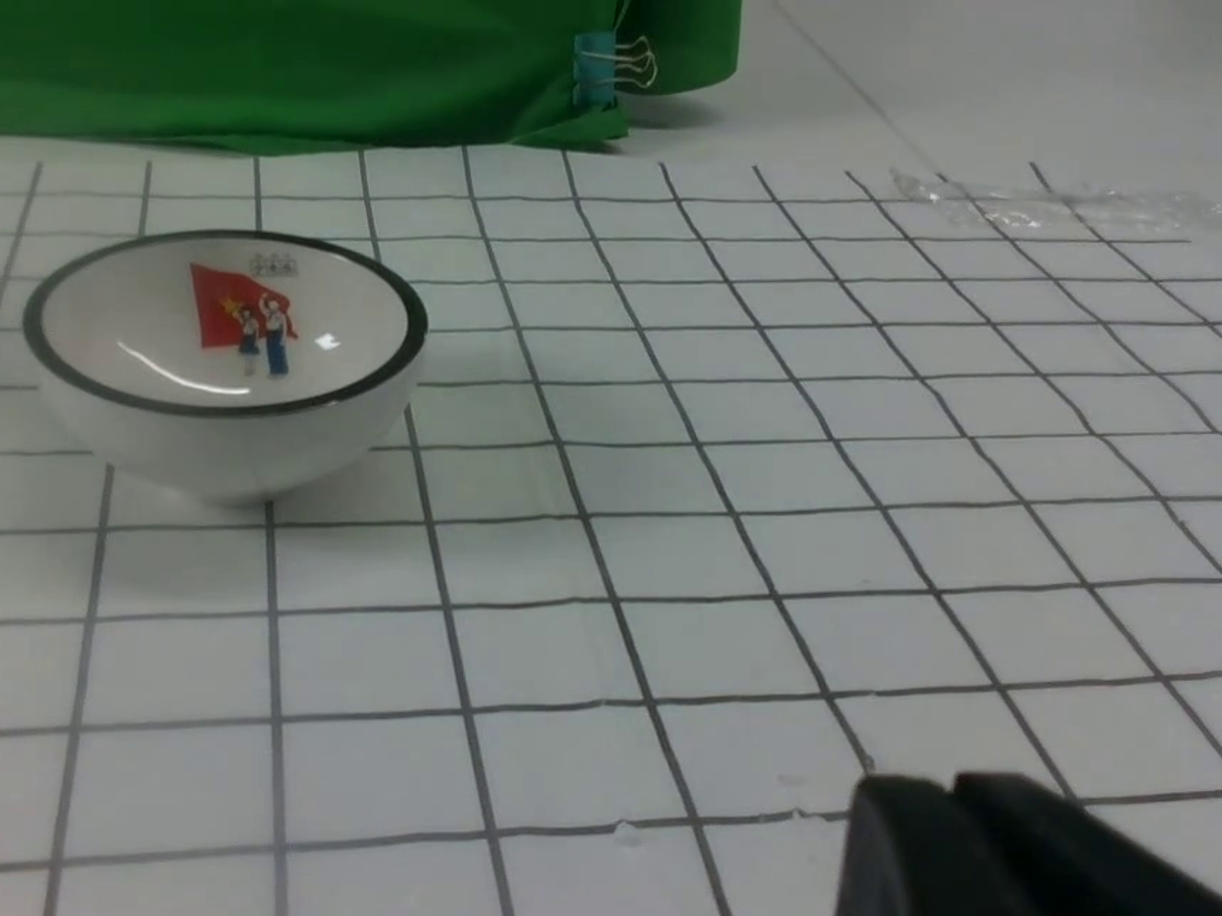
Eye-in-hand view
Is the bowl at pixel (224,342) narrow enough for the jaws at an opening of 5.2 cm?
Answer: Nope
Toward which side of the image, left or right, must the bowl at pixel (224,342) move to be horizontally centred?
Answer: right
